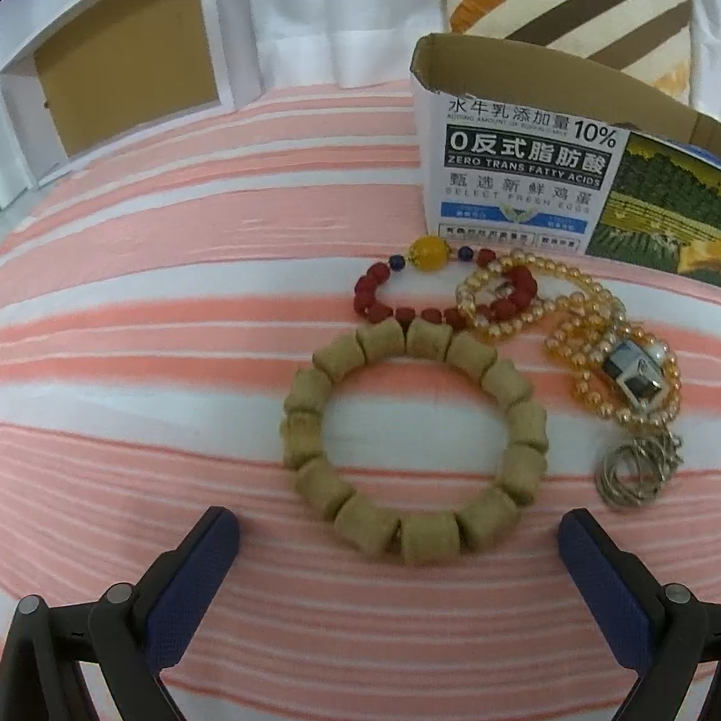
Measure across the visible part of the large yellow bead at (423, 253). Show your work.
True size ≈ 1.8 cm
Opposite edges: (408, 253), (449, 253)
Size in the image = 449 - 408 = 41 px
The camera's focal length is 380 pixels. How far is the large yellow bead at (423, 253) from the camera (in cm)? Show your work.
Depth = focal length * true size / size in the image = 380 * 1.8 / 41 = 16.7 cm
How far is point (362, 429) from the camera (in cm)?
12.5
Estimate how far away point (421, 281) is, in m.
0.161
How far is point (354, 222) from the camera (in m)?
0.188
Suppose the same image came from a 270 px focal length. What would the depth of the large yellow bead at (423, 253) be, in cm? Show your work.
Depth = focal length * true size / size in the image = 270 * 1.8 / 41 = 11.9 cm
